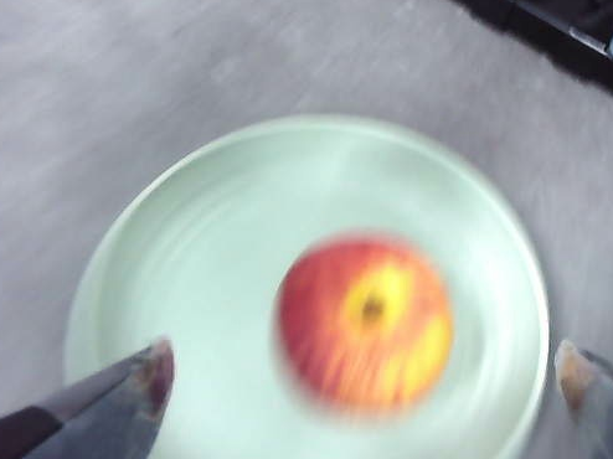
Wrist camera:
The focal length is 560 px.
**my fingertips and the apple near column 364, row 307: how far apart?**
6.1cm

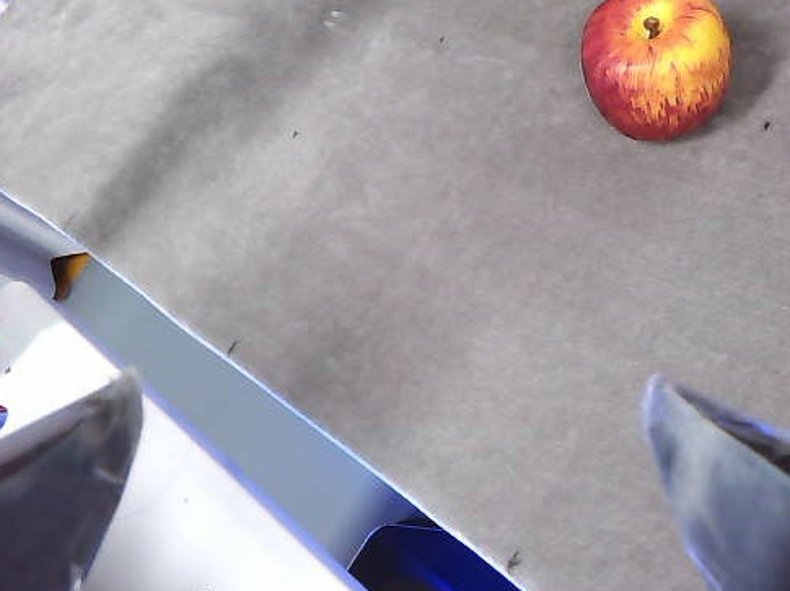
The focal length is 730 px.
**my fingertips and the apple near column 655, row 41: how far apart?**
27.9cm

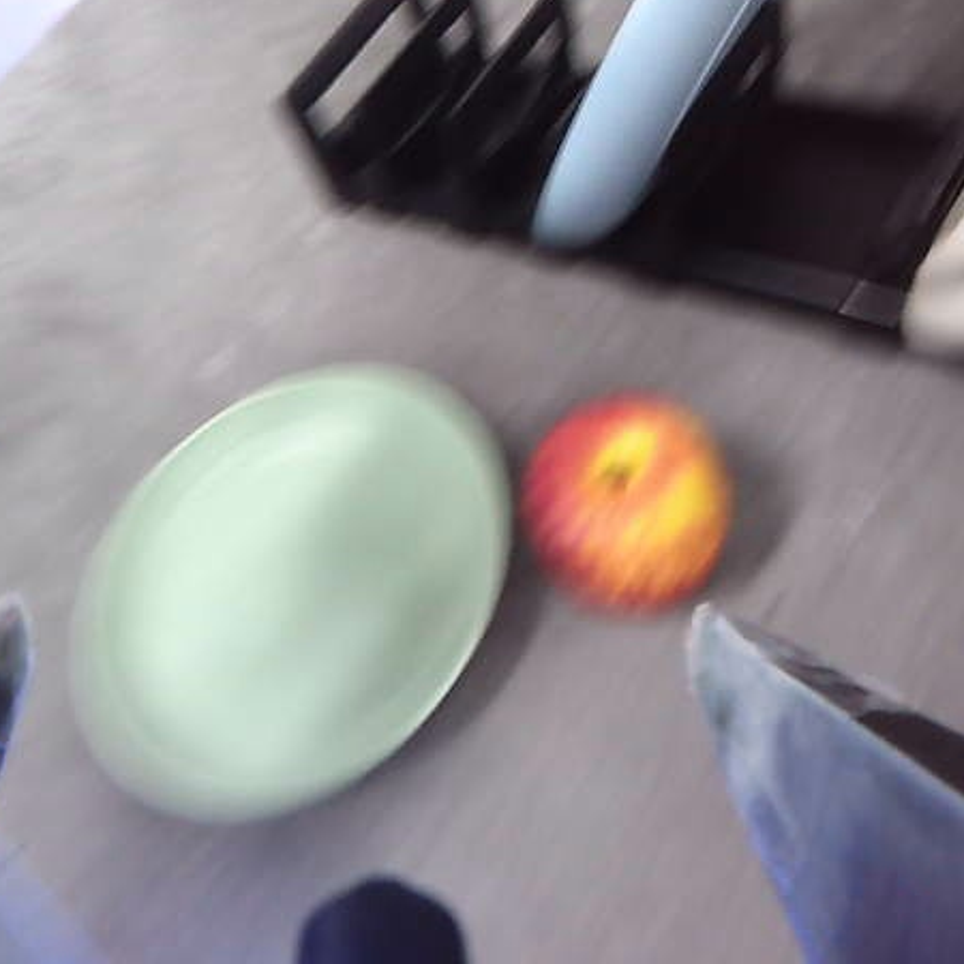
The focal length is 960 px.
**my fingertips and the plate near column 294, row 579: how far apart?**
31.5cm

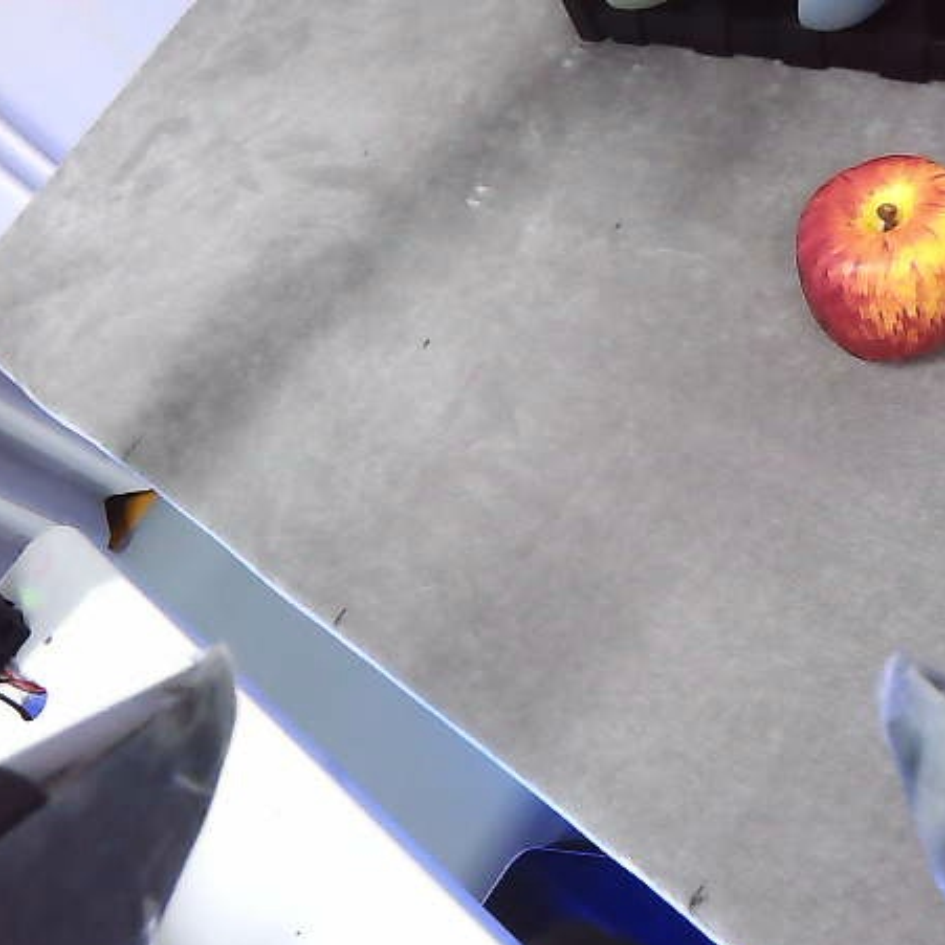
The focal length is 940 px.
**my fingertips and the apple near column 891, row 235: how far apart?**
27.9cm

